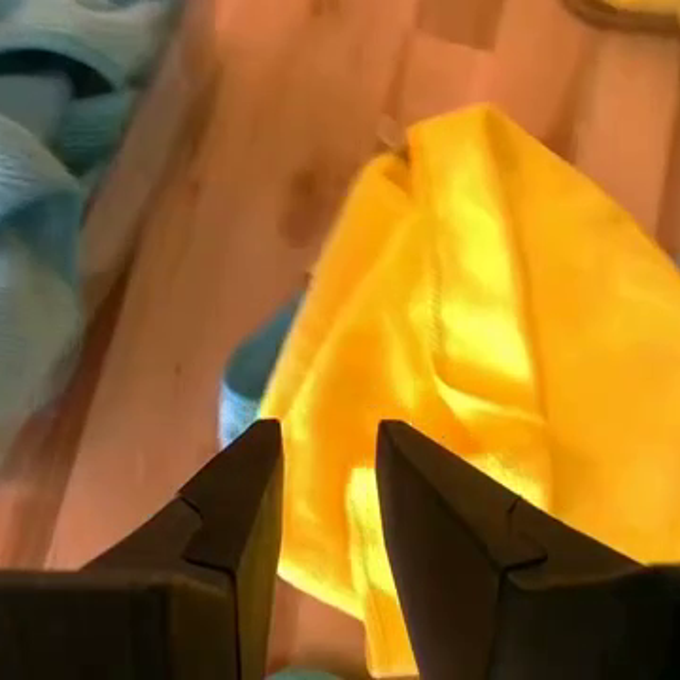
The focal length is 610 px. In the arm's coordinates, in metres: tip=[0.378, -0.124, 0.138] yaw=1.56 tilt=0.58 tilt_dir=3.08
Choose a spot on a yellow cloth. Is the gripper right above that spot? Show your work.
Yellow cloth: pixel (663, 407)
Going straight down, the gripper lands at: (300, 470)
Offset right in the picture ≈ 0.134 m
Offset up in the picture ≈ 0.021 m
Picture right, in the arm's axes = (cos(yaw), sin(yaw)) = (cos(1.56), sin(1.56)) = (0.011, 1.000)
Picture up, in the arm's axes = (-sin(yaw), cos(yaw)) = (-1.000, 0.011)
Move = offset right × picture right + offset up × picture up = 0.134 × (0.011, 1.000) + 0.021 × (-1.000, 0.011) = (-0.020, 0.134) m
Goal = tip + move = (0.378, -0.124) + (-0.020, 0.134) = (0.358, 0.010) m
Length of the move = √((-0.020)² + 0.134²) = 0.135 m
Lined up (within 0.02 m)? 0.135 ≥ 0.02, so no
